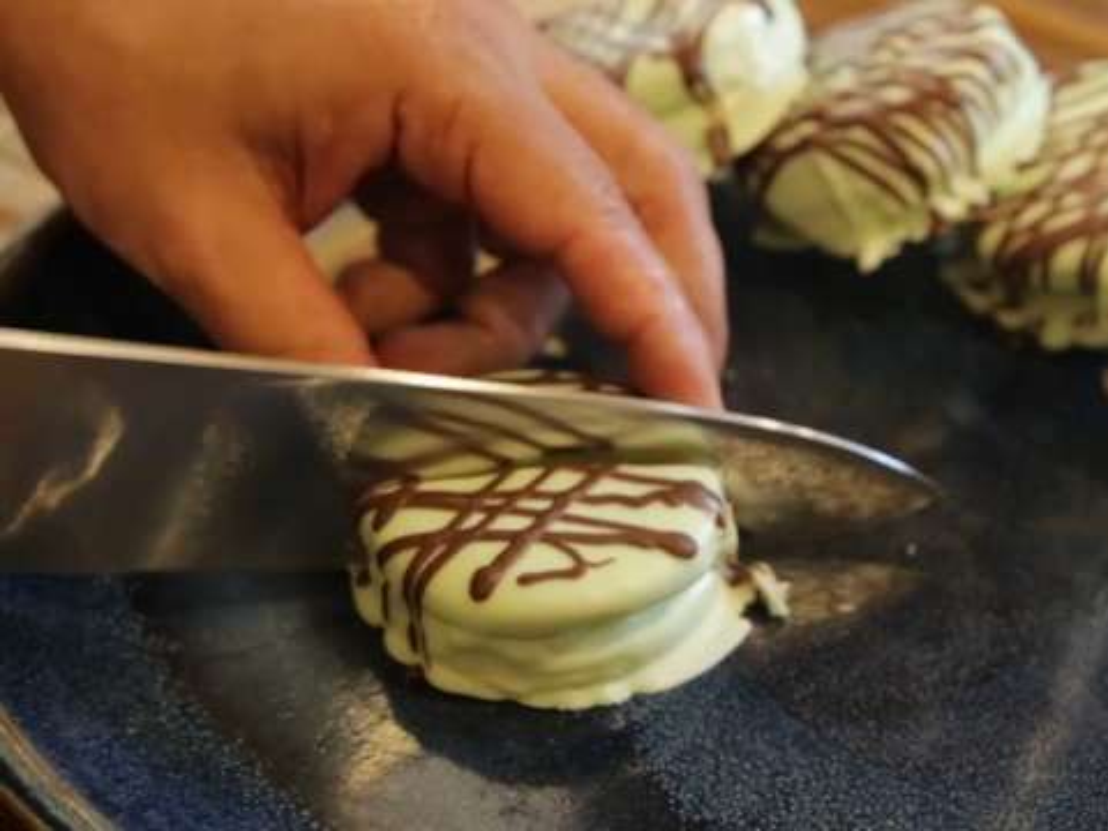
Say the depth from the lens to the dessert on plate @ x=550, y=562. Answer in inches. 15.1
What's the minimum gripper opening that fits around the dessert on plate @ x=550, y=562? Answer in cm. 6.8
